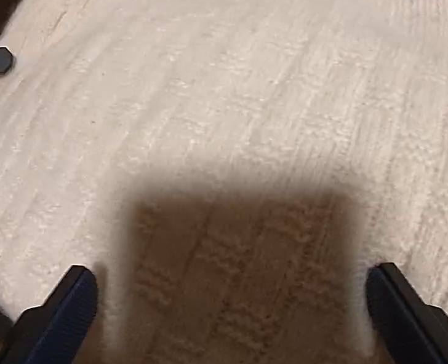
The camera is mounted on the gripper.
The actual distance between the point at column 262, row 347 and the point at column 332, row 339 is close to 2.5 centimeters.
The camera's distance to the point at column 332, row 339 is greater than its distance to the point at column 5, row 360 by 5.2 centimeters.
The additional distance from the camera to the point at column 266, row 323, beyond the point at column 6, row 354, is 6.0 centimeters.
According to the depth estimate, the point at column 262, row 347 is 12.7 centimeters from the camera.
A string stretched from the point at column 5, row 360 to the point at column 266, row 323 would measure 9.1 centimeters.
